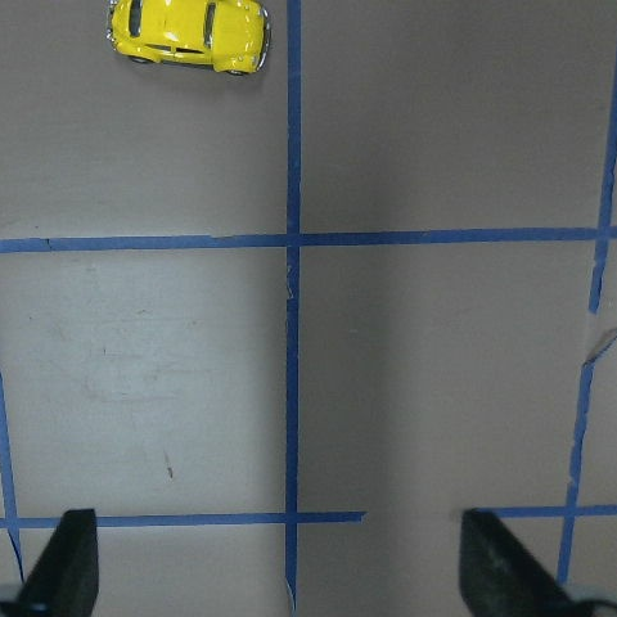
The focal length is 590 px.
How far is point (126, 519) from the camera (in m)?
0.511
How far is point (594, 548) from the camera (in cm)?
52.1
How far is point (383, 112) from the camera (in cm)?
44.1
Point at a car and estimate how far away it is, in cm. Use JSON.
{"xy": [220, 35], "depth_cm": 41.3}
